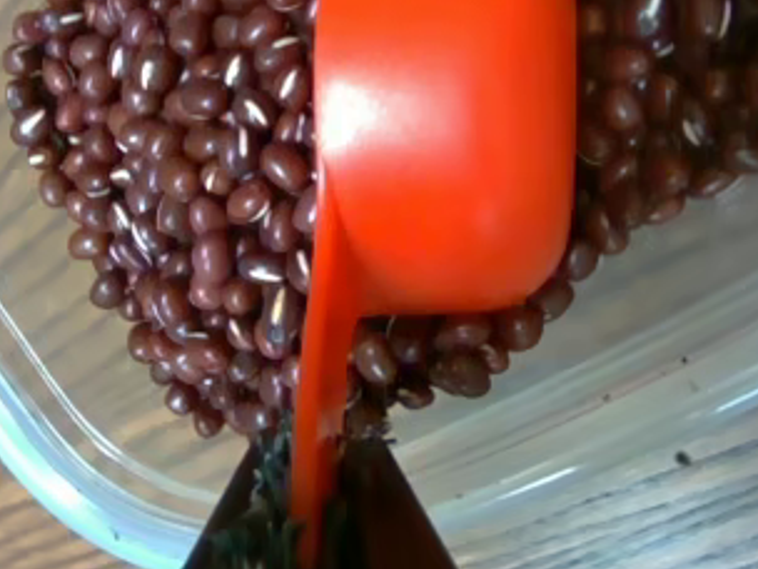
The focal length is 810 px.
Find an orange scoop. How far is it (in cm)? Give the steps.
Pixel: (442, 31)
Opposite edges: (318, 217), (567, 230)
Apparent size = sqrt((567 - 318)^2 + (230 - 217)^2) = 249 px
Physical size: about 2.9 cm
Distance from the camera = focal length * physical size / apparent size = 810 * 2.9 / 249 = 9.4 cm
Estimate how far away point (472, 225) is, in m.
0.09
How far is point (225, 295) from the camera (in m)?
0.12
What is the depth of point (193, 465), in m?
0.21
